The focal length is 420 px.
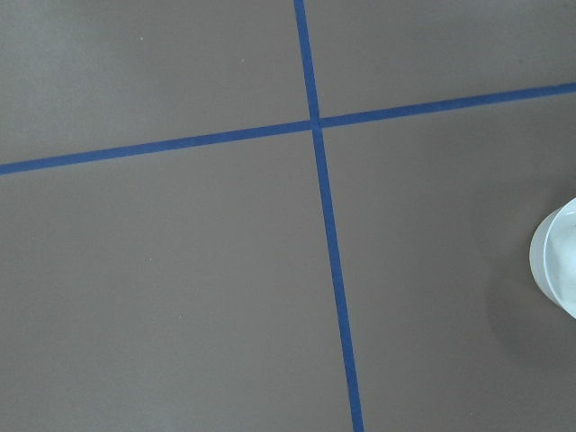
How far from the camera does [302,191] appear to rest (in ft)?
1.33

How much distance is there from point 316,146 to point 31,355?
0.34 m

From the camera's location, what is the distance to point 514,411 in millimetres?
388

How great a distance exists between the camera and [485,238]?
39.7 cm

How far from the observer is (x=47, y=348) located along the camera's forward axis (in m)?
0.41

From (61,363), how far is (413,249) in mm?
357

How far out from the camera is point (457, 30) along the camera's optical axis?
0.41 m

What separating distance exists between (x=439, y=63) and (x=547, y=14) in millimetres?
116

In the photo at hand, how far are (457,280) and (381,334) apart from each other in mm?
89

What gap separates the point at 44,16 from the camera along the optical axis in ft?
1.39

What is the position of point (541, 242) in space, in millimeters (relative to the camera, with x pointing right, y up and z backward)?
(218, -21, -358)

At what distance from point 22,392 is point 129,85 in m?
0.32

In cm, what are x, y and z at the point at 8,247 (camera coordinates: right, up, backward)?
(-27.7, -3.0, -41.2)

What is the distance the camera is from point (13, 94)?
0.42 m

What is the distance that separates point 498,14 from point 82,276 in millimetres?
481

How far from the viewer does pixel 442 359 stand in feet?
1.29

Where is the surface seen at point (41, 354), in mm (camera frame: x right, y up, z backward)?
(-240, -133, -406)

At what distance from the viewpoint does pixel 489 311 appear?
39.4cm
